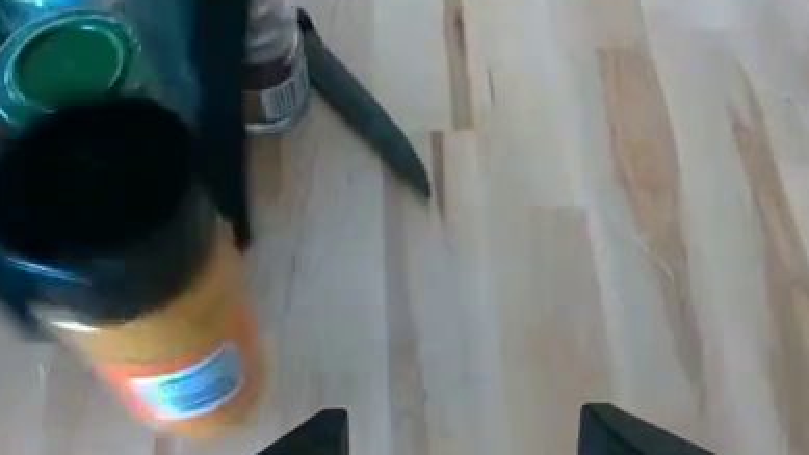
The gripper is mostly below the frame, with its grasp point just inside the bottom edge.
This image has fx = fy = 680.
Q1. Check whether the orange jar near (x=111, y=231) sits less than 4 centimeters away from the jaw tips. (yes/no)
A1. No

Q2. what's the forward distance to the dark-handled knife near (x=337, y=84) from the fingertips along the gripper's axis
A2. About 227 millimeters

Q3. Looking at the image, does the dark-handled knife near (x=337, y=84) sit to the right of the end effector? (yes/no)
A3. No

